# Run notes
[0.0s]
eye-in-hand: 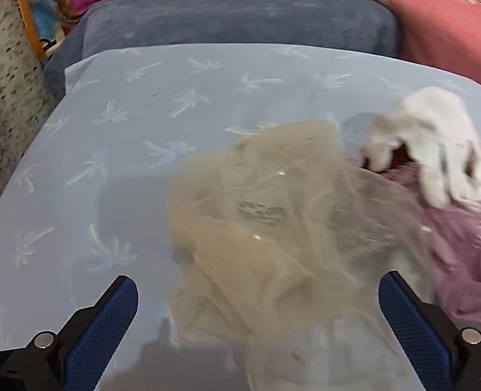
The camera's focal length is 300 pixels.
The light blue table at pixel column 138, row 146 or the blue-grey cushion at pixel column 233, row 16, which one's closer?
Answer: The light blue table.
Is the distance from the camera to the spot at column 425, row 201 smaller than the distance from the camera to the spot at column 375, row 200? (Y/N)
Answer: Y.
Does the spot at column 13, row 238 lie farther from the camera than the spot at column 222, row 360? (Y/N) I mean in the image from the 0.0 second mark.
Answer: Y.
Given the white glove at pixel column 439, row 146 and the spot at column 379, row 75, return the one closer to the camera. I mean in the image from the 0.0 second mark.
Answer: The white glove at pixel column 439, row 146.
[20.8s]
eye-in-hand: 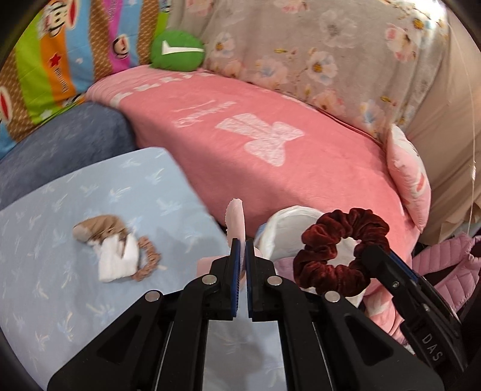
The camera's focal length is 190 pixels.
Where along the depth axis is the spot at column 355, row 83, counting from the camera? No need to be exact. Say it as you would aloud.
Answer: Sixty-four centimetres.
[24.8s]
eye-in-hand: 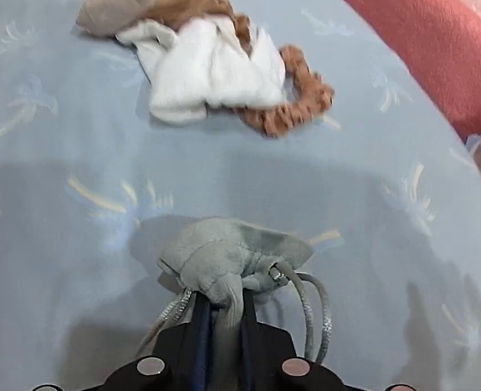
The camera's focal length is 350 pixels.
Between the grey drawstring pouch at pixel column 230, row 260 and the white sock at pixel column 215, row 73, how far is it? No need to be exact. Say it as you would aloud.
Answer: Ten centimetres.
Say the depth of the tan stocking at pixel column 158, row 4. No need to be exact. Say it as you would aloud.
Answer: Nineteen centimetres.
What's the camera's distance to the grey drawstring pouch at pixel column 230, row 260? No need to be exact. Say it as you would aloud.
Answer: Eleven centimetres.
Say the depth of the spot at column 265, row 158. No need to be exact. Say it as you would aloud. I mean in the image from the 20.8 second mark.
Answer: Forty-four centimetres.
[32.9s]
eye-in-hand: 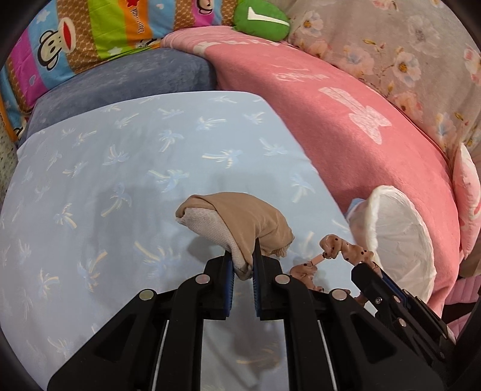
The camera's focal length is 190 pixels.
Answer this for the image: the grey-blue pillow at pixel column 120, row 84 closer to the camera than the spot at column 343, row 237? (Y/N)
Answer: N.
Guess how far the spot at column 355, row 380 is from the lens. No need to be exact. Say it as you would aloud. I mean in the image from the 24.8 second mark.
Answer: Fourteen centimetres.
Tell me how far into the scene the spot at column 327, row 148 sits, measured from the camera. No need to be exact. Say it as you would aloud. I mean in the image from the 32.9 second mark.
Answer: Thirty-nine centimetres.
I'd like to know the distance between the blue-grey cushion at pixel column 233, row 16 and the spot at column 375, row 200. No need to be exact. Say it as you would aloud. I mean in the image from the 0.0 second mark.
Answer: Forty-six centimetres.
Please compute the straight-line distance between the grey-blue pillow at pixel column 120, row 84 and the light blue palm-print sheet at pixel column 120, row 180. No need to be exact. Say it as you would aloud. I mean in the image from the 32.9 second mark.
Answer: Forty-one centimetres.
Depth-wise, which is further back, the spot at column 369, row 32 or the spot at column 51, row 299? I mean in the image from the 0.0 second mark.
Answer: The spot at column 369, row 32.
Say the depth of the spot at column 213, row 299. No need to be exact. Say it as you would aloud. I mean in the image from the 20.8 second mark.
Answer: Seven centimetres.
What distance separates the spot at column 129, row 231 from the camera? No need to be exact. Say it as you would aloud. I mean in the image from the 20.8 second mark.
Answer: Twenty-eight centimetres.
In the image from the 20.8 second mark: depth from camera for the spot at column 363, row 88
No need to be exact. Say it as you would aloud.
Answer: Sixty-four centimetres.
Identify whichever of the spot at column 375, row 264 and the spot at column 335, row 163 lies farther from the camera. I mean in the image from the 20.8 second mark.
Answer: The spot at column 335, row 163.
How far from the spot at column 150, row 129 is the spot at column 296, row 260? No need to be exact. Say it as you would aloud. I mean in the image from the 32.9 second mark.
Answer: Thirty centimetres.
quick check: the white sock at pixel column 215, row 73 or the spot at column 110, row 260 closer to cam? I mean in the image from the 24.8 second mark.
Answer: The spot at column 110, row 260.
